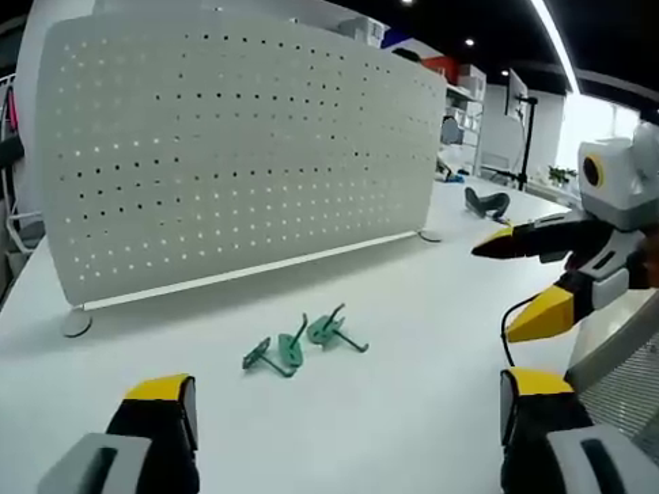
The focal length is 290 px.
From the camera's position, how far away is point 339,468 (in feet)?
0.556

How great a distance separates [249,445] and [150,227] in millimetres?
274

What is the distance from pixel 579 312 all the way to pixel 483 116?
19.606 ft

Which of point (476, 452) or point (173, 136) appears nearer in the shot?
point (476, 452)

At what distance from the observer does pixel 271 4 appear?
2132 mm

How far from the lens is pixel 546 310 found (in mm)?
122

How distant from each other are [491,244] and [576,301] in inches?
5.39

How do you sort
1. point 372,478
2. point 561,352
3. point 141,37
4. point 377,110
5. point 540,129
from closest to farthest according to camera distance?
point 372,478
point 141,37
point 561,352
point 377,110
point 540,129

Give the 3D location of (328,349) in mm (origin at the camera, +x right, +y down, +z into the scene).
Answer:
(-2, 111, 297)

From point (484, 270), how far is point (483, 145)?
5292mm

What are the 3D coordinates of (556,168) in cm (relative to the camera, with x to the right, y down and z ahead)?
(306.9, -106.0, 289.8)

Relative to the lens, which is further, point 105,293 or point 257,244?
point 257,244

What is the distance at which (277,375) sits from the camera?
25.6 cm

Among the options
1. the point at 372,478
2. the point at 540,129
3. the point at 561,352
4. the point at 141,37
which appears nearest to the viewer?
the point at 372,478

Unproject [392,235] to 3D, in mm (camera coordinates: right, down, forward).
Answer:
(132, -24, 599)

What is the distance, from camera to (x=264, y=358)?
267mm

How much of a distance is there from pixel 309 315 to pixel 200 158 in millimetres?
238

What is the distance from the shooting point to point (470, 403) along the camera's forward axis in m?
0.225

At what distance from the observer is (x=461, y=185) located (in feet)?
4.688

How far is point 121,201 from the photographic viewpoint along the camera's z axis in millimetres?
276

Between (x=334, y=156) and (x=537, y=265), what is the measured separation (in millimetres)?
511

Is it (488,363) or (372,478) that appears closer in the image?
(372,478)

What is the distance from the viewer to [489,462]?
0.161 meters
